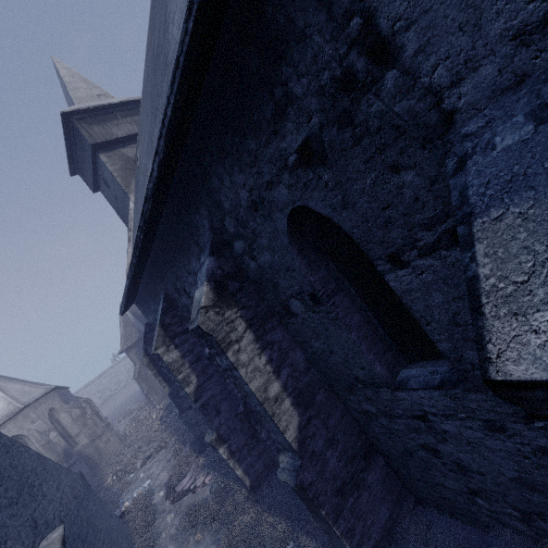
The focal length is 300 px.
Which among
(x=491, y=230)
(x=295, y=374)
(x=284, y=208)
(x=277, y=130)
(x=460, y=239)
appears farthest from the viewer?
(x=295, y=374)

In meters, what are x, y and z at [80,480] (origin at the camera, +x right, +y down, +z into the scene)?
(-6.72, 7.16, 10.24)

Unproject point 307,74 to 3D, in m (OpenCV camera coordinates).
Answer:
(0.29, -1.72, 2.54)

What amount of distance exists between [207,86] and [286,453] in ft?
17.8

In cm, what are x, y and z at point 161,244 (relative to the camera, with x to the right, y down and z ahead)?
(-264, -68, 692)

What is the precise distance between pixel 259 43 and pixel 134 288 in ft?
29.0

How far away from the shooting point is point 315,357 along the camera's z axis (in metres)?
4.97

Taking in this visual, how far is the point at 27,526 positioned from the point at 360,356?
7885mm

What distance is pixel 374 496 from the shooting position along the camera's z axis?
4.97 metres

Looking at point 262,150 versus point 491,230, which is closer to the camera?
point 491,230

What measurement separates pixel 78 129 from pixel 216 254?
1242cm

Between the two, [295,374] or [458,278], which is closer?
[458,278]

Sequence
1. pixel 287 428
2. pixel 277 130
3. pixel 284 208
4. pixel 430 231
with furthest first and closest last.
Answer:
pixel 287 428, pixel 284 208, pixel 277 130, pixel 430 231

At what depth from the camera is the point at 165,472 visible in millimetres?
14427

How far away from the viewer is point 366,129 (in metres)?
2.46

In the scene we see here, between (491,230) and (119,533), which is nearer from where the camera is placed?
(491,230)

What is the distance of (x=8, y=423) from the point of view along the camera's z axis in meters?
20.8

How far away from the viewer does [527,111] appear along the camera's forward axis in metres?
1.66

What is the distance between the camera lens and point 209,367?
8567 mm

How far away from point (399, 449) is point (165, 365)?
6192 mm

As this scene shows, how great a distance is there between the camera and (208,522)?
8457 millimetres

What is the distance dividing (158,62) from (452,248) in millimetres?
6643

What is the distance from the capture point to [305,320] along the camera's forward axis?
15.0 ft
